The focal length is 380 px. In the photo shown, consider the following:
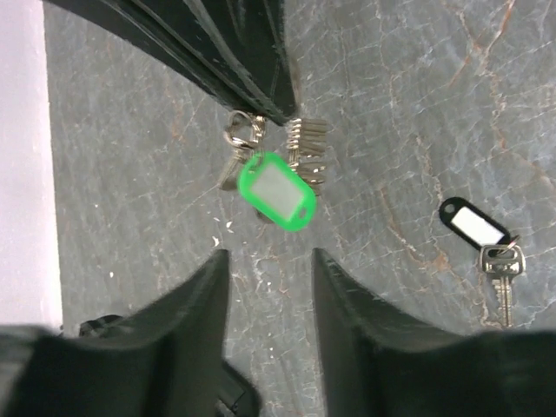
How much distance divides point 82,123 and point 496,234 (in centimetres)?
53.0

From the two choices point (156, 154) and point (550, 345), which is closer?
point (550, 345)

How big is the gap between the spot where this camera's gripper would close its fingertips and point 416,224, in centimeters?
15.8

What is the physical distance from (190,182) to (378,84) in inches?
8.60

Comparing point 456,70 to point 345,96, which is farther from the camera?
point 345,96

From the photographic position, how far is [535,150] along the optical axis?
228 millimetres

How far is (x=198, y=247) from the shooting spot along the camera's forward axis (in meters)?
0.399

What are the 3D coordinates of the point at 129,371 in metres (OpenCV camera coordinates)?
(-0.018, 0.020, 0.046)

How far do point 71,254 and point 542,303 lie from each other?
1.888 feet

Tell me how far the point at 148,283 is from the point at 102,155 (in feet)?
0.620

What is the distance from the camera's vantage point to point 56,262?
0.590 meters

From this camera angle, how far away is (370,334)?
7.0 centimetres

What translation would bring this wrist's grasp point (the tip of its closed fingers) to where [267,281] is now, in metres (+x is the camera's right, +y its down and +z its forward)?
(-0.007, 0.048, 0.198)

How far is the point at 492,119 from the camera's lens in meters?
0.240

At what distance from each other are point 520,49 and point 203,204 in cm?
29.5

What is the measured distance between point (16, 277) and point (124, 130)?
301 millimetres

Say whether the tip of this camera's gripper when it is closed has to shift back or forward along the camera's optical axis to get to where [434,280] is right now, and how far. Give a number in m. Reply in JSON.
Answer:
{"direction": "forward", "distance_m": 0.114}

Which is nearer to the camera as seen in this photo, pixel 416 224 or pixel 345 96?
pixel 416 224

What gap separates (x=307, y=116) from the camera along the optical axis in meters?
0.318

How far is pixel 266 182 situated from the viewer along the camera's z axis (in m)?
0.139

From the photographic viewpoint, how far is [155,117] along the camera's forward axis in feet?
1.433

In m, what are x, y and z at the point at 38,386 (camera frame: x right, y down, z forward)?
(-0.022, 0.016, 0.034)

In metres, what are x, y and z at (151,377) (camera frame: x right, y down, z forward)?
(-0.018, 0.024, 0.053)

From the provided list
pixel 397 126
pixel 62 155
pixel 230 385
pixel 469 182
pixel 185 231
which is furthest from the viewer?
pixel 62 155

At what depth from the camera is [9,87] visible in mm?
576

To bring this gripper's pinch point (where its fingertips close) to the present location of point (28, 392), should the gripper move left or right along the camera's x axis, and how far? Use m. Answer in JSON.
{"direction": "left", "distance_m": 0.019}

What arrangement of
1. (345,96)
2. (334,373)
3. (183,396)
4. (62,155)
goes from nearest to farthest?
(183,396), (334,373), (345,96), (62,155)
